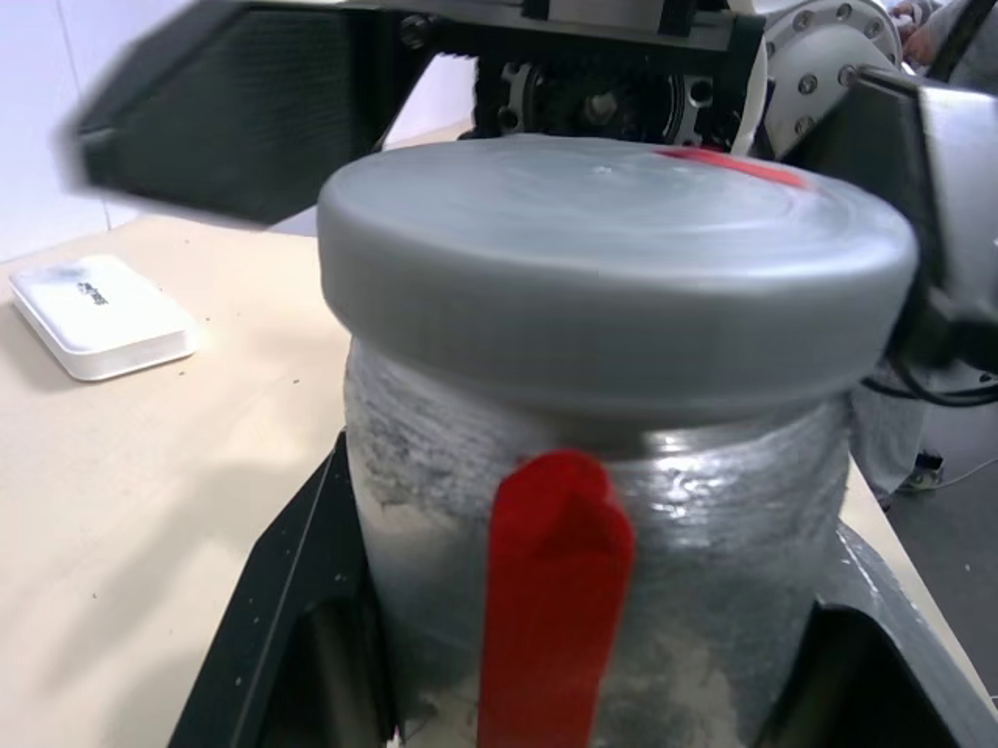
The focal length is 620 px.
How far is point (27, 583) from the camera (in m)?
0.229
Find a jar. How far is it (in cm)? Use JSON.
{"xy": [666, 315], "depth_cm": 5.2}
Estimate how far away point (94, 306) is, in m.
0.363
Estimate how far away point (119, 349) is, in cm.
33.5
